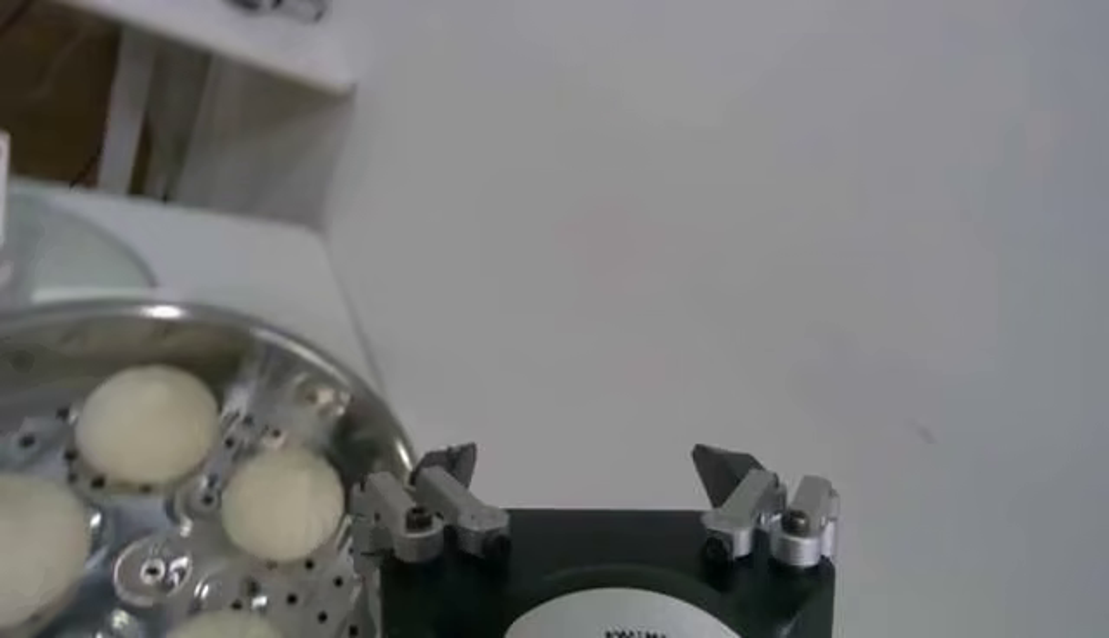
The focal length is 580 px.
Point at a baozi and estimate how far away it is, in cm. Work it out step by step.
Pixel: (283, 501)
Endpoints: (248, 461), (316, 547)
Apparent size = √((316 - 248)² + (547 - 461)²) = 110 px
Real size ≈ 7.3 cm
Depth = focal length × real size / apparent size = 580 × 7.3 / 110 = 38.5 cm
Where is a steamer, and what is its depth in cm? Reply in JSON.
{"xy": [311, 349], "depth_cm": 41.5}
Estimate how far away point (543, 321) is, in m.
0.503
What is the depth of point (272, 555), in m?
0.361
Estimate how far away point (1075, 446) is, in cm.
25.6
